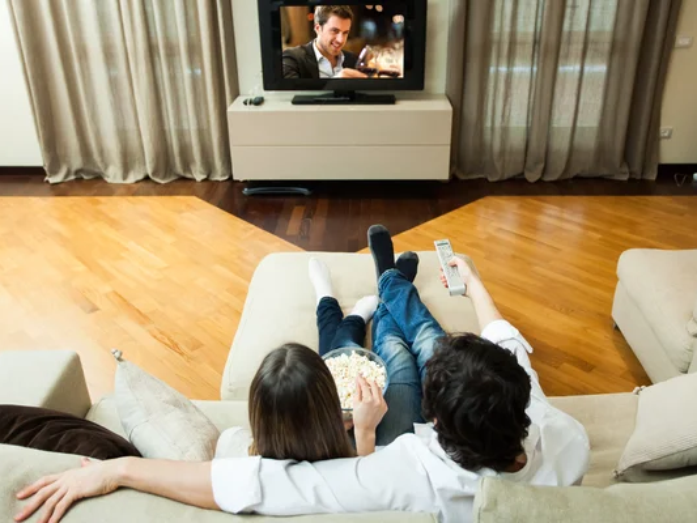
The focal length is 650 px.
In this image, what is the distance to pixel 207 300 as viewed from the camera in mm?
3111

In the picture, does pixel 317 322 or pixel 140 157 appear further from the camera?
pixel 140 157

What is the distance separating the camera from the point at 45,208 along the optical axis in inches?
163

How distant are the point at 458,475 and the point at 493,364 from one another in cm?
21

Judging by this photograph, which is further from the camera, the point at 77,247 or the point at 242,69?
the point at 242,69

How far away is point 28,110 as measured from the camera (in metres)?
4.52

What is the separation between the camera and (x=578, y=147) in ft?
14.7

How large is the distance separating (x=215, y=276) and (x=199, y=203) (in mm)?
1054

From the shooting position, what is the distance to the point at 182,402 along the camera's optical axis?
59.3 inches

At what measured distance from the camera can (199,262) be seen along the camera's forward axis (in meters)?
3.46

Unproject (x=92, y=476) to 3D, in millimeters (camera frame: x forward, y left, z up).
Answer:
(1061, 417, -350)

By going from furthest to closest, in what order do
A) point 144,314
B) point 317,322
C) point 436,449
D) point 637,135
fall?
point 637,135 > point 144,314 > point 317,322 > point 436,449

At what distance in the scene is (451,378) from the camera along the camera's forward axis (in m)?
1.19

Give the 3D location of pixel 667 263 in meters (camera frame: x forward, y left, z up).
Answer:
(2.57, -1.25, -0.01)

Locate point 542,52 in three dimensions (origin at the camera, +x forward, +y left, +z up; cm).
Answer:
(415, -122, 132)

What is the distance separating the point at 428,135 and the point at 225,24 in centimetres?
149

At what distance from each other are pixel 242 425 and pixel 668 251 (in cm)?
191

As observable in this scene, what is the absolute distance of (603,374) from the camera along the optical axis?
259 centimetres

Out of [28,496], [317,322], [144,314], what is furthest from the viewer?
[144,314]

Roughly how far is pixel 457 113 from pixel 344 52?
0.84 m

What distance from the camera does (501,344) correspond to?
5.49 feet

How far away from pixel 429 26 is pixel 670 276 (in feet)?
8.03

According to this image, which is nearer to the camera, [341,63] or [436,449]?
[436,449]
